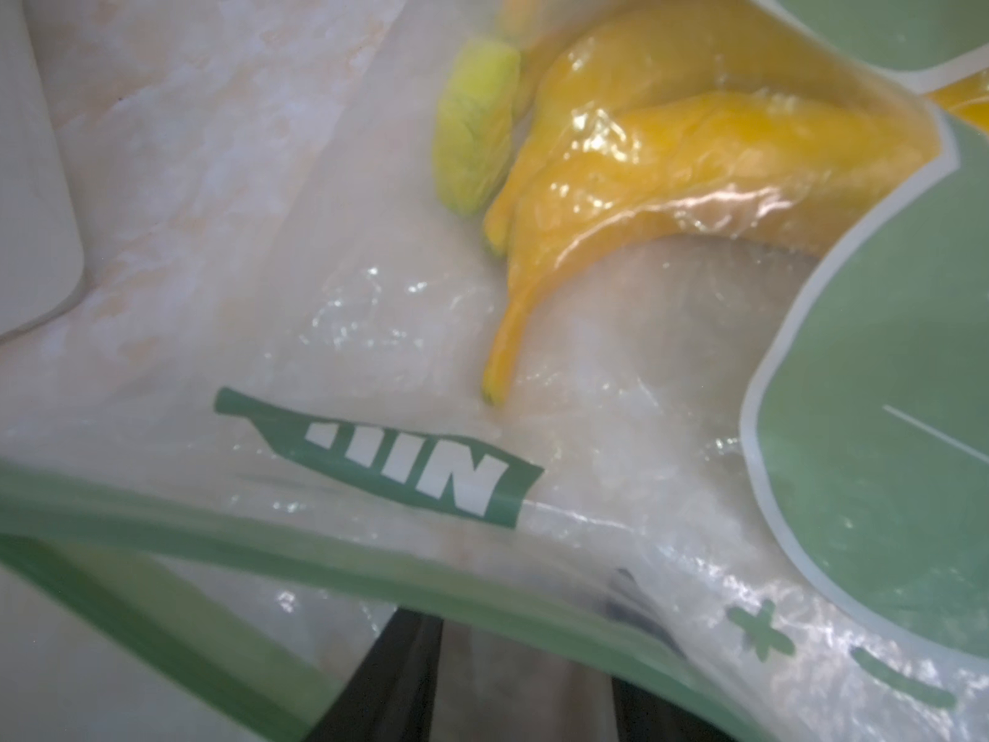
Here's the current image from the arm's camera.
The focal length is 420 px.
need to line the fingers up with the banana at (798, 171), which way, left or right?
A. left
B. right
B. right

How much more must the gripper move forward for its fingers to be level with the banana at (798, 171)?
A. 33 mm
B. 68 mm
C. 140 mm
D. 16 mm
A. 33 mm

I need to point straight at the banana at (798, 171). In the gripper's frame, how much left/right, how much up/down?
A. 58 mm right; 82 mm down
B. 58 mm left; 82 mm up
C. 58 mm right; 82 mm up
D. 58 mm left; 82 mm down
C. 58 mm right; 82 mm up

